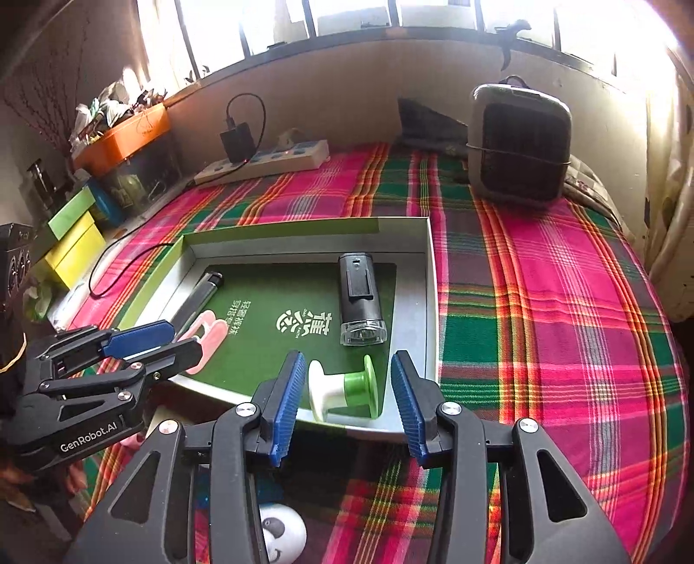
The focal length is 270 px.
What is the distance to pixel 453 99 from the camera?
31.7 cm

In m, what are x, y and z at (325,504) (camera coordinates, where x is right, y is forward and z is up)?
(-0.010, 0.105, -0.110)

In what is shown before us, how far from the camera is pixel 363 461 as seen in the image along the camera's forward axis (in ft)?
0.390

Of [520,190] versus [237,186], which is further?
[237,186]

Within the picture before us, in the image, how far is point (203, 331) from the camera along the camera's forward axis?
176mm

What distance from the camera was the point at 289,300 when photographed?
199mm

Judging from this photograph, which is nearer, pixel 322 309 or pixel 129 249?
pixel 322 309

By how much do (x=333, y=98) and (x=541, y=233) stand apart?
38.3 cm

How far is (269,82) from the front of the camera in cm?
36.3

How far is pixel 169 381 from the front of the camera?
12.9 centimetres

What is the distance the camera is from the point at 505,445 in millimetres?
61

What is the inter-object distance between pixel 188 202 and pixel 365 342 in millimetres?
422

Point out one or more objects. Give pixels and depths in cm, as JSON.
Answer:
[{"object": "plaid tablecloth", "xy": [541, 282], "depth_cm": 17.3}, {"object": "spool", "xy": [342, 389], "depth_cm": 12.3}]

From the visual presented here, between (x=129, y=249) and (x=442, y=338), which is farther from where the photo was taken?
(x=129, y=249)

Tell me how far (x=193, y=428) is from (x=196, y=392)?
6.1 centimetres

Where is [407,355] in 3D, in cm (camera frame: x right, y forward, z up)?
(2.7, 11.4, -2.8)

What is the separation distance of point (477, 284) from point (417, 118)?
1.042 ft

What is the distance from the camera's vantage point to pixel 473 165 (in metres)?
0.242
